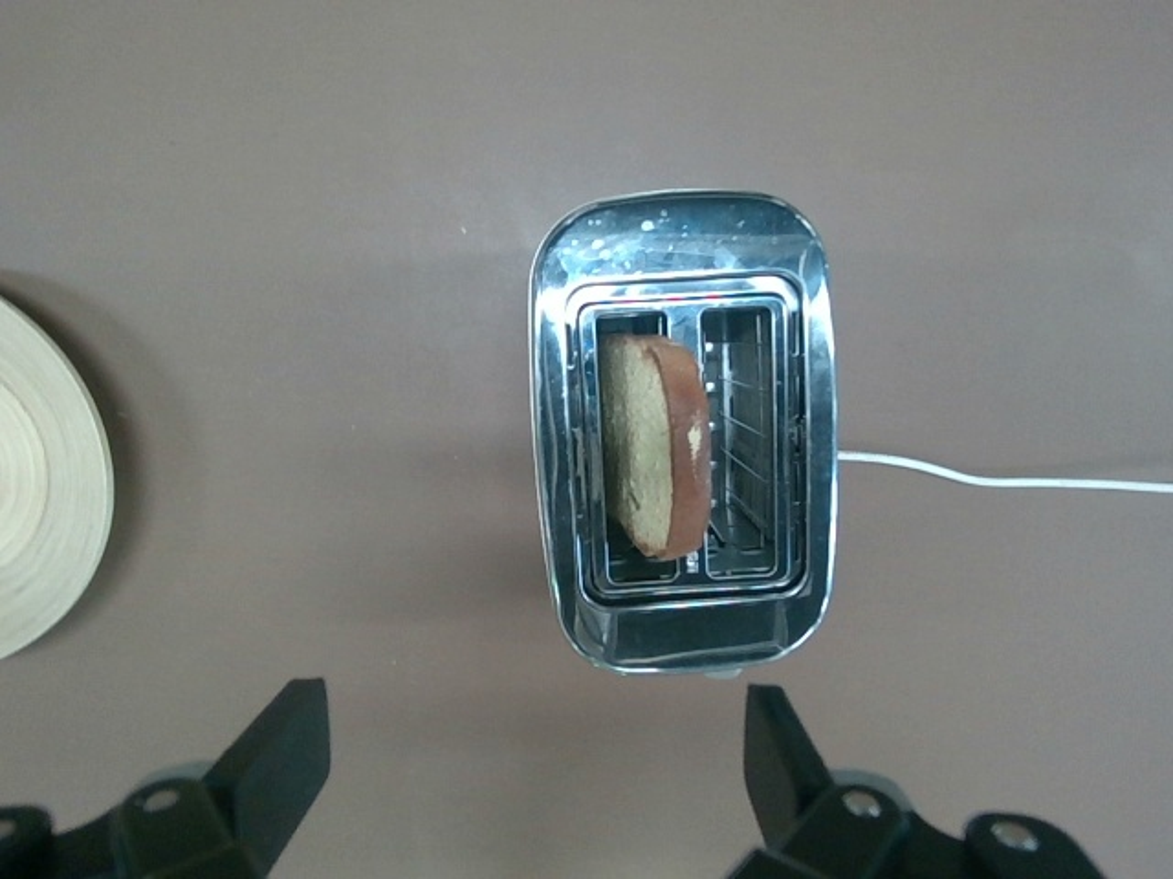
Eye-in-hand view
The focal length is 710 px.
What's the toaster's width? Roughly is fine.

155 mm

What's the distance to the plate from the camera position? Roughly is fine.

523 mm

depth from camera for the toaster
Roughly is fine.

345 mm

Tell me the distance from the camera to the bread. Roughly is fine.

330 mm

